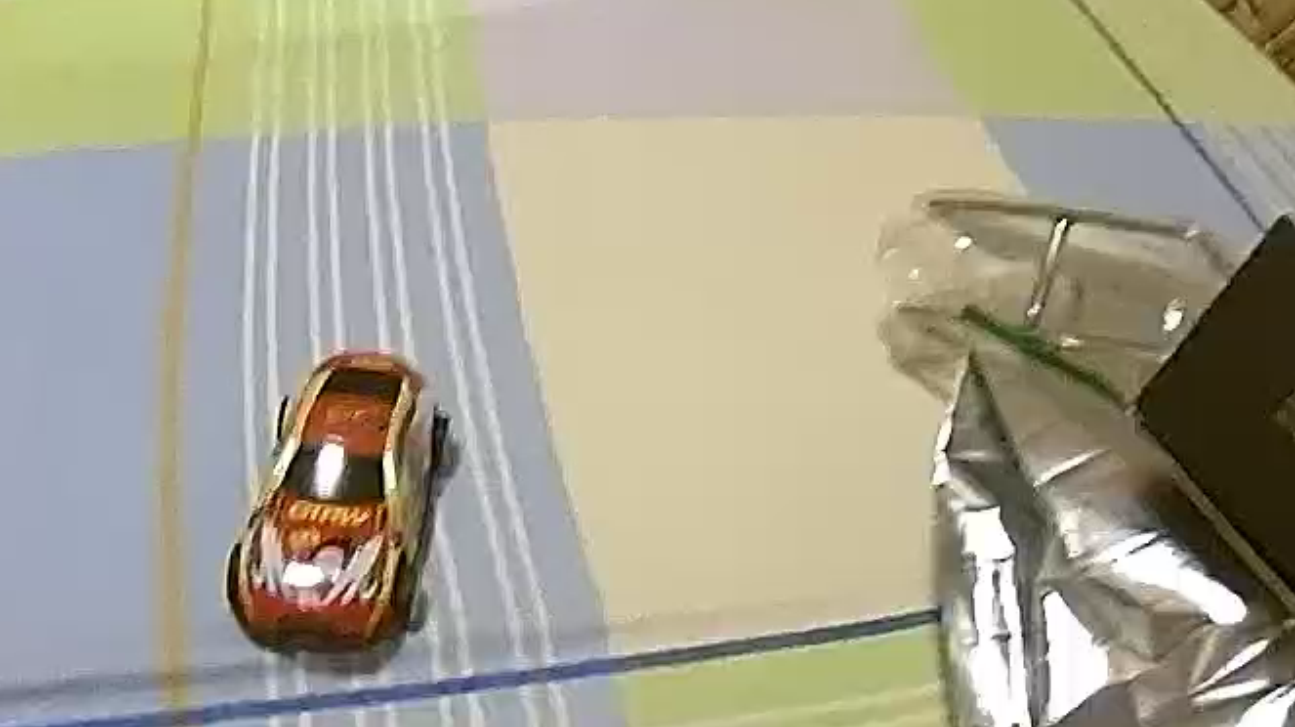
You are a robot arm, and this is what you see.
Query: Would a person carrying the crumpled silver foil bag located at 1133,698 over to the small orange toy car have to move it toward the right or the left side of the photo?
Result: left
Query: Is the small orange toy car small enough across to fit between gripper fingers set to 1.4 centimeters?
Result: no
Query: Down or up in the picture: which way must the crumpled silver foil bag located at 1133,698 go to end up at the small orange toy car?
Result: up
